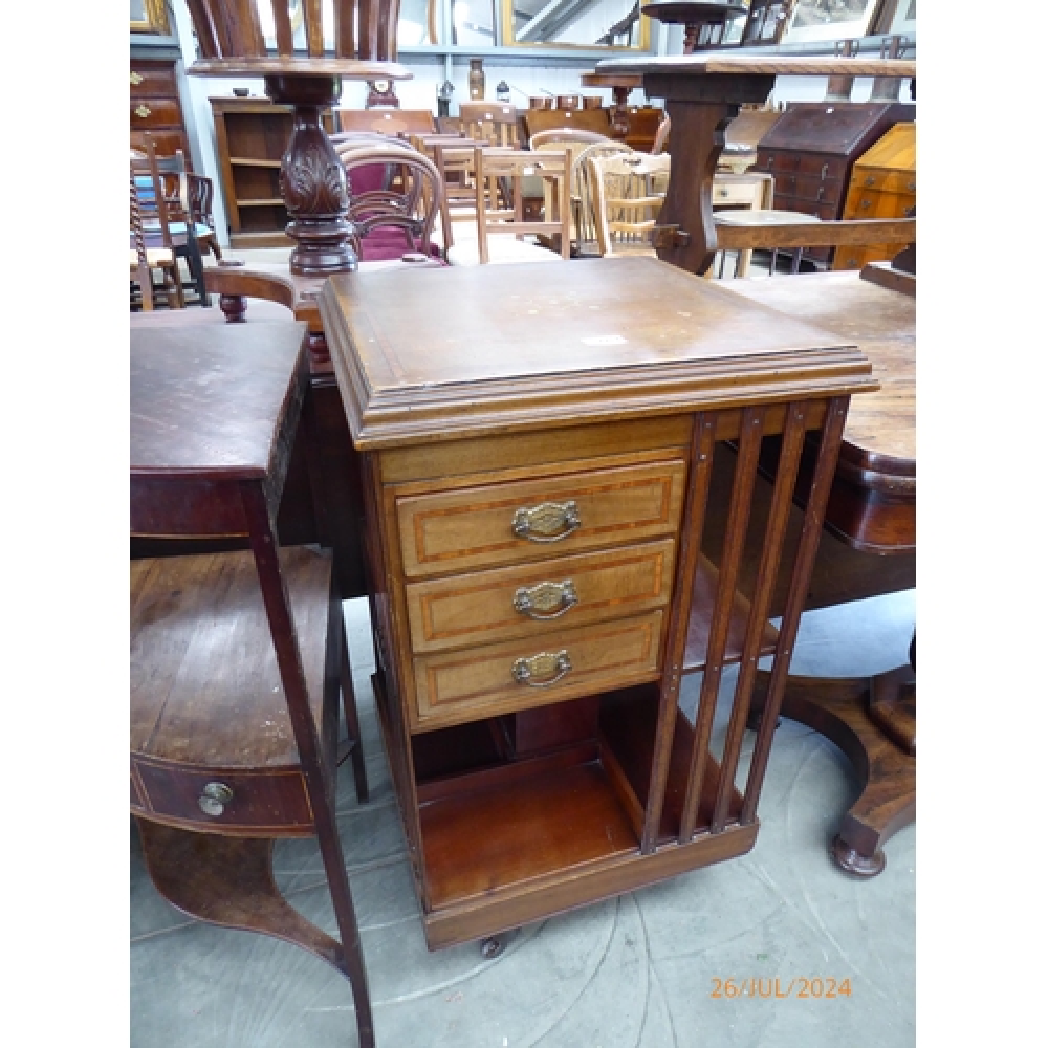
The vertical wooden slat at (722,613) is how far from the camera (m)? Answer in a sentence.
The depth of the vertical wooden slat at (722,613) is 1.3 metres.
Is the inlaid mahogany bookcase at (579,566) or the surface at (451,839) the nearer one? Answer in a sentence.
Of the inlaid mahogany bookcase at (579,566) and the surface at (451,839), the lower depth value goes to the inlaid mahogany bookcase at (579,566).
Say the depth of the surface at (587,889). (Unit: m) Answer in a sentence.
The camera is separated from the surface at (587,889) by 1.5 metres.
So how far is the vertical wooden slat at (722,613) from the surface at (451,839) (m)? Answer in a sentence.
The vertical wooden slat at (722,613) and the surface at (451,839) sit about 0.6 metres from each other.
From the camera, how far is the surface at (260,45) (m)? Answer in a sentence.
The range from the camera to the surface at (260,45) is 1.1 metres.
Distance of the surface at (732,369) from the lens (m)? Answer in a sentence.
The distance between the lens and the surface at (732,369) is 1.1 metres.
